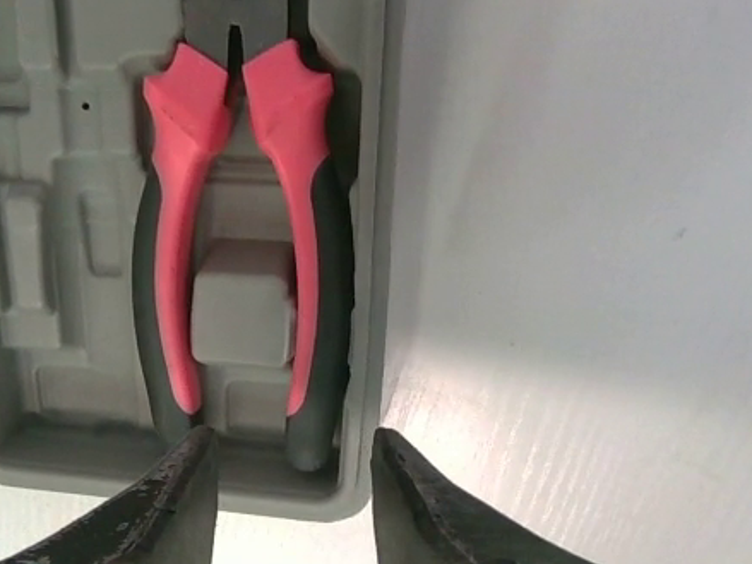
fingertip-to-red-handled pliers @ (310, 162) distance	63mm.
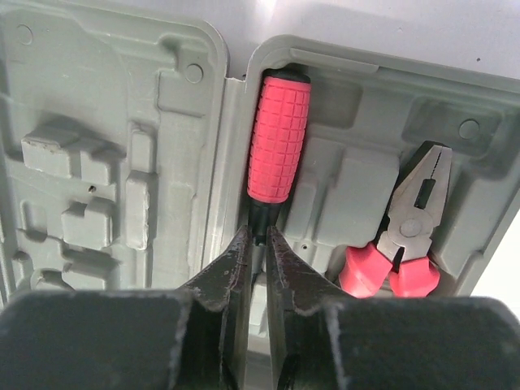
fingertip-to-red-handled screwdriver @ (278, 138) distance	47mm.
